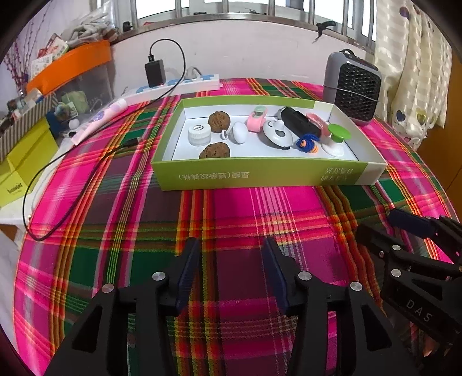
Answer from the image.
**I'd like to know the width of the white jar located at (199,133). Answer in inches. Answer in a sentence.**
To fit around the white jar located at (199,133), the fingers should spread 1.1 inches.

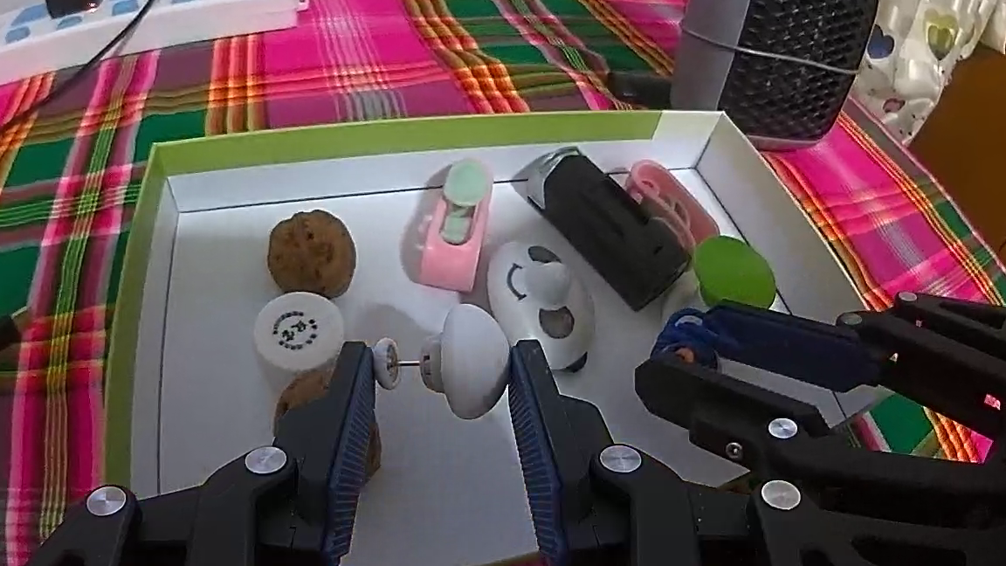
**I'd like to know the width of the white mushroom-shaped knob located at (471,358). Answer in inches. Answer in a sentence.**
To fit around the white mushroom-shaped knob located at (471,358), the fingers should spread 0.7 inches.

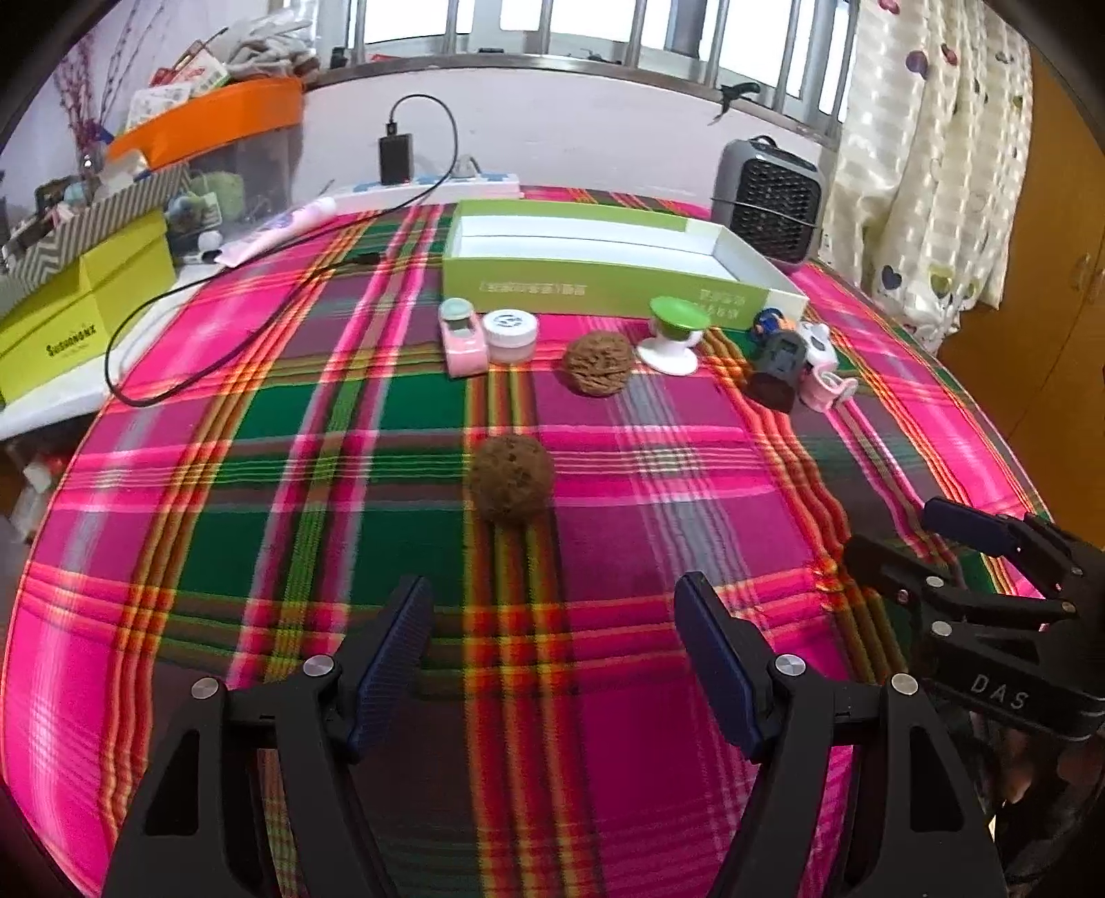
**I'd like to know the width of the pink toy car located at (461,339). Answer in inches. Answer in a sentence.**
To fit around the pink toy car located at (461,339), the fingers should spread 0.7 inches.

